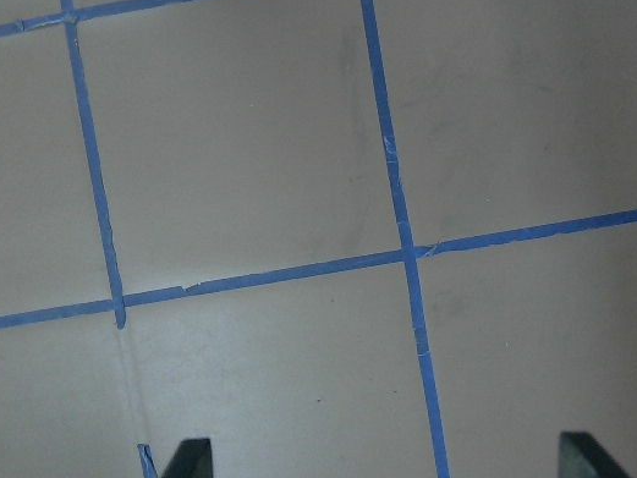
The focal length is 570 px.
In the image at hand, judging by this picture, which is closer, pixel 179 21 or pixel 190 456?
pixel 190 456

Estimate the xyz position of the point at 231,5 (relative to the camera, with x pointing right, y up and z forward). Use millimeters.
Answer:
(-70, 189, 465)

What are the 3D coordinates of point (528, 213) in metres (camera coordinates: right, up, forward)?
(0.172, 0.021, 0.459)

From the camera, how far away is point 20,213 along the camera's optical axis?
1.588 feet

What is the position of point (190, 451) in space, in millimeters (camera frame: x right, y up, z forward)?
(-31, -51, 137)

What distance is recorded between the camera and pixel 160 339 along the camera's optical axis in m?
0.48

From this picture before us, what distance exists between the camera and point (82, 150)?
0.48 m

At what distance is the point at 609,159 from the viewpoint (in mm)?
453

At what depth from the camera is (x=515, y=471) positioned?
18.50 inches

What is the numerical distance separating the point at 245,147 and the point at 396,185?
0.421 ft

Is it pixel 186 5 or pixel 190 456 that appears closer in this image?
pixel 190 456

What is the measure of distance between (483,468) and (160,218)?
1.121ft

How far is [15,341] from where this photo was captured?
0.49m

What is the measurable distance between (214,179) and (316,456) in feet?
0.81

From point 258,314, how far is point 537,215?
244mm

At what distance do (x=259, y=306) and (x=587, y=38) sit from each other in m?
0.34

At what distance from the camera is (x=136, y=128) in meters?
0.47

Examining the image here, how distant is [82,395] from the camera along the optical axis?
0.49 meters

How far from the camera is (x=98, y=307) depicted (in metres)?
0.48

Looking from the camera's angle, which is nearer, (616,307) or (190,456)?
(190,456)

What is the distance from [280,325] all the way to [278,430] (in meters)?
0.09
